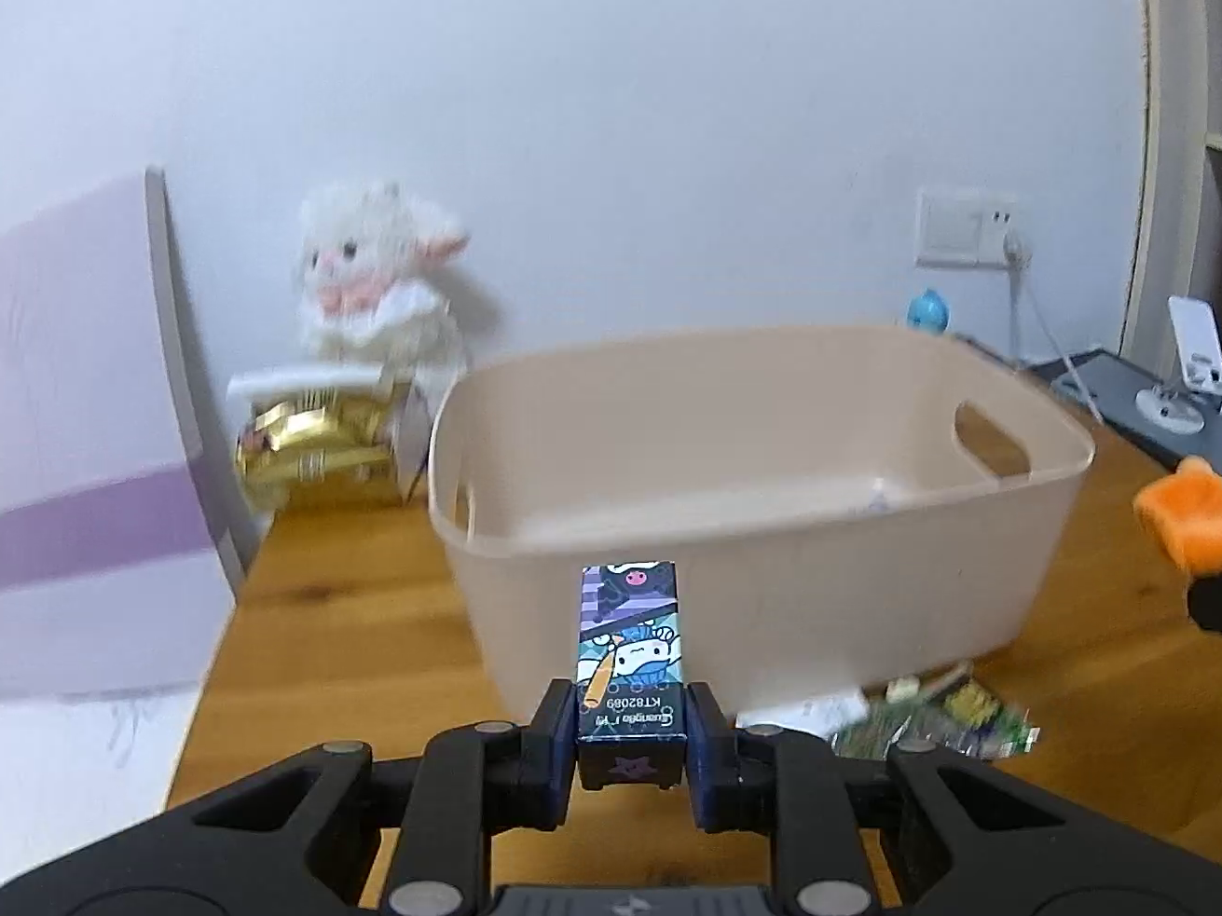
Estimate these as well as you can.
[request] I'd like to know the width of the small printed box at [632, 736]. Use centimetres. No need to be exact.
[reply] approx. 2cm
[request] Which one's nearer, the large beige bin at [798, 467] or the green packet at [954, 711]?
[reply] the green packet
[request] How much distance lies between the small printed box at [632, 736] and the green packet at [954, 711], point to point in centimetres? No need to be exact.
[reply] approx. 20cm
